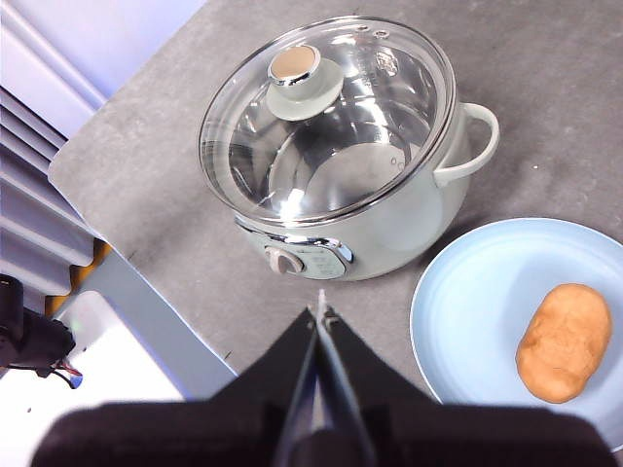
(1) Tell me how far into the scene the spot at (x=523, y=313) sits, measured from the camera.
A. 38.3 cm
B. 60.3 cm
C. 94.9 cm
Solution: A
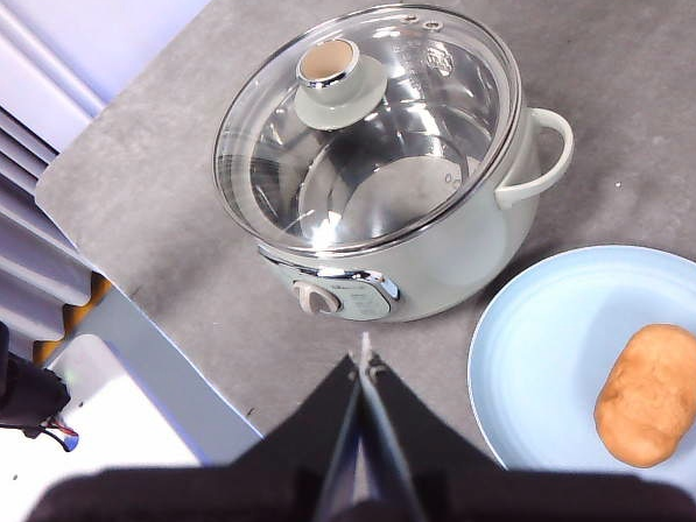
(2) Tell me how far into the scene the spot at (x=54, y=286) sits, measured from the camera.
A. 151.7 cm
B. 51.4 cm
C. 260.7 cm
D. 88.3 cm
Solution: A
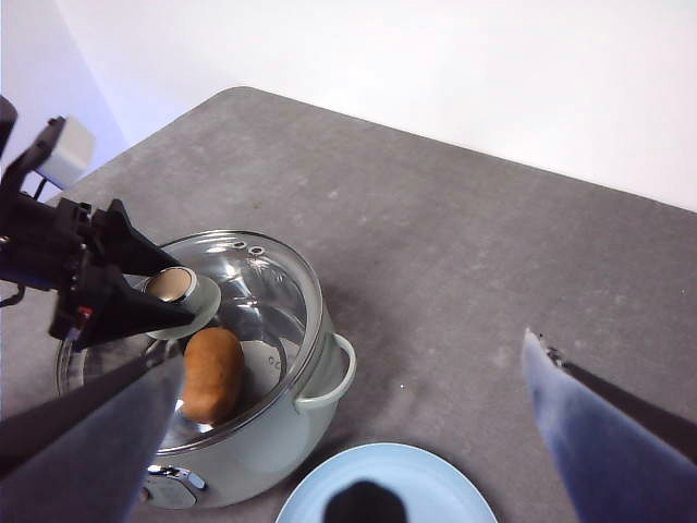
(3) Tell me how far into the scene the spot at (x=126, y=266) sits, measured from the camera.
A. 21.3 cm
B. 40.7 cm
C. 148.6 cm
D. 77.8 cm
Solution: B
